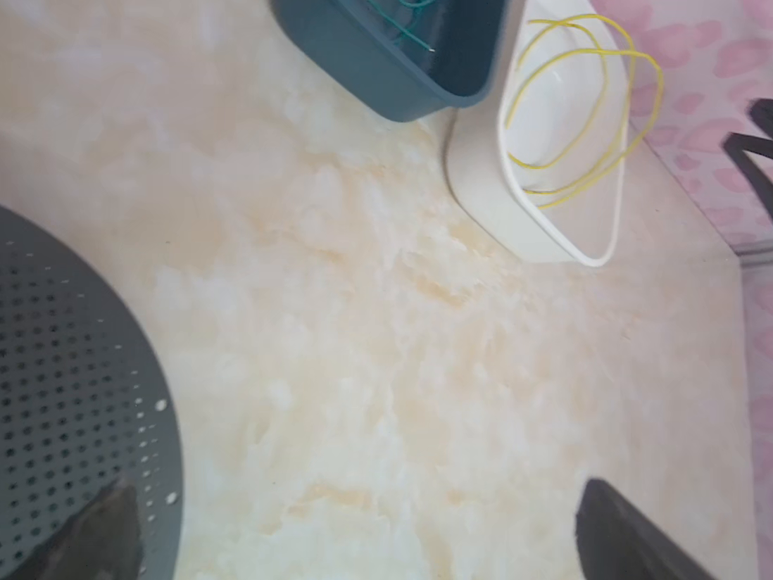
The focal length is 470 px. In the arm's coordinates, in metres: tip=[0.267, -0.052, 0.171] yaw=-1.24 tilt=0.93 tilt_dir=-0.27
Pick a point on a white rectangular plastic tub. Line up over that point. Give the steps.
White rectangular plastic tub: pixel (543, 238)
Where the gripper would land: (177, 446)
Offset right in the image ≈ 0.258 m
Offset up in the image ≈ 0.112 m
Image right, in the arm's axes = (cos(yaw), sin(yaw)) = (cos(-1.24), sin(-1.24)) = (0.325, -0.946)
Image up, in the arm's axes = (-sin(yaw), cos(yaw)) = (0.946, 0.325)
Move = offset right × image right + offset up × image up = 0.258 × (0.325, -0.946) + 0.112 × (0.946, 0.325) = (0.190, -0.208) m
Goal = tip + move = (0.267, -0.052) + (0.190, -0.208) = (0.457, -0.260) m
Distance to move = √(0.190² + (-0.208)²) = 0.282 m
Already lined up (within 0.02 m)? 0.282 ≥ 0.02, so no
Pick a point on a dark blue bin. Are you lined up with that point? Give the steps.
Dark blue bin: pixel (406, 82)
Where the gripper would land: (177, 446)
Offset right in the image ≈ 0.124 m
Offset up in the image ≈ 0.186 m
Image right, in the arm's axes = (cos(yaw), sin(yaw)) = (cos(-1.24), sin(-1.24)) = (0.325, -0.946)
Image up, in the arm's axes = (-sin(yaw), cos(yaw)) = (0.946, 0.325)
Move = offset right × image right + offset up × image up = 0.124 × (0.325, -0.946) + 0.186 × (0.946, 0.325) = (0.216, -0.057) m
Goal = tip + move = (0.267, -0.052) + (0.216, -0.057) = (0.483, -0.109) m
Distance to move = √(0.216² + (-0.057)²) = 0.223 m
Lined up (within 0.02 m)? 0.223 ≥ 0.02, so no
